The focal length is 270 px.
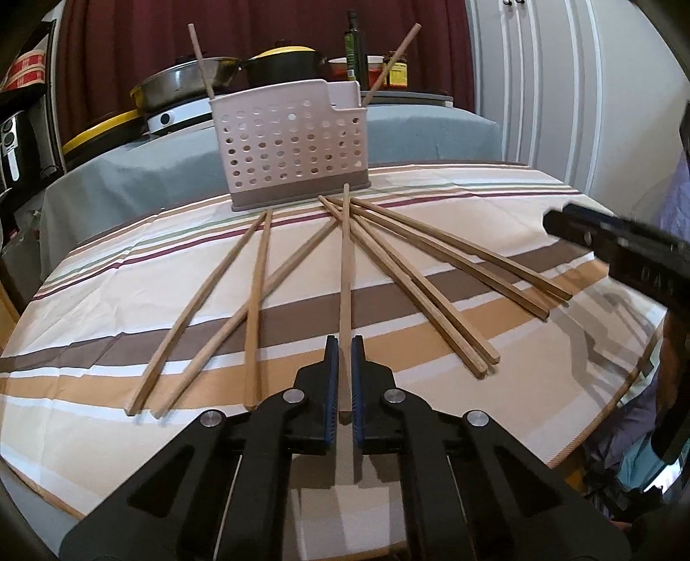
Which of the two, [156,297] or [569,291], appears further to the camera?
[156,297]

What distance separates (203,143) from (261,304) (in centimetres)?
48.4

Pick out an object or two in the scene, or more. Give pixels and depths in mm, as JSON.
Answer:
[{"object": "wooden chopstick", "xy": [345, 268], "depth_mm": 184}, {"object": "striped tablecloth", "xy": [528, 381], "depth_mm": 106}, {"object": "perforated pale utensil holder", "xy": [293, 143], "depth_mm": 274}]

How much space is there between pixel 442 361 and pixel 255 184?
28.0 cm

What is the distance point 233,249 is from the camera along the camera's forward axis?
0.729 ft

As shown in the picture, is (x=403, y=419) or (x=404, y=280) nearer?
(x=403, y=419)

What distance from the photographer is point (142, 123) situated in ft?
1.701

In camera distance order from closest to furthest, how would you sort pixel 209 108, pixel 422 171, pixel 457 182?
1. pixel 457 182
2. pixel 422 171
3. pixel 209 108

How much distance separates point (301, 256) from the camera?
209mm

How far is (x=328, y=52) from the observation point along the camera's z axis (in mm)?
744

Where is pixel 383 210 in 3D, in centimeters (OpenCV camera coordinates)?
(3.8, -6.9, 26.0)

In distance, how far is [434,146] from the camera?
1.787 ft

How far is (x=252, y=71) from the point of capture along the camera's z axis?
50.8cm

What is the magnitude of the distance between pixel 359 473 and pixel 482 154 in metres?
0.716

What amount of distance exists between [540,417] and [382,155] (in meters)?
0.554

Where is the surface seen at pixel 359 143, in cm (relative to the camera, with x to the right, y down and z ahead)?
(1.8, -16.7, 29.8)

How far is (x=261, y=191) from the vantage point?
30.2cm

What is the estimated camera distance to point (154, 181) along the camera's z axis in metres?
0.435
